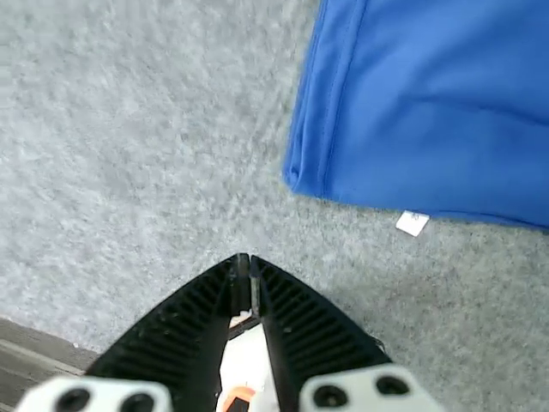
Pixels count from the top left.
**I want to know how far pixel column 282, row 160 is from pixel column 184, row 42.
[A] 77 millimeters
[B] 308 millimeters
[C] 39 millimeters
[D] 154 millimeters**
[A] 77 millimeters

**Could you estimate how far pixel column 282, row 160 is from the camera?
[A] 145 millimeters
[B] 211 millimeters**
[B] 211 millimeters

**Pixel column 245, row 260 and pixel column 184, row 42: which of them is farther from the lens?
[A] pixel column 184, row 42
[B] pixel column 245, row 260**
[A] pixel column 184, row 42

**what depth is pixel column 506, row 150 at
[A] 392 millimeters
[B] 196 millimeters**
[B] 196 millimeters

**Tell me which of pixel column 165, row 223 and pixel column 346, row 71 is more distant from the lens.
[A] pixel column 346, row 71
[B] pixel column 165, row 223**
[B] pixel column 165, row 223

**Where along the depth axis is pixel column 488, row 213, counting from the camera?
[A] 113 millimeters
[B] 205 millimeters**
[B] 205 millimeters

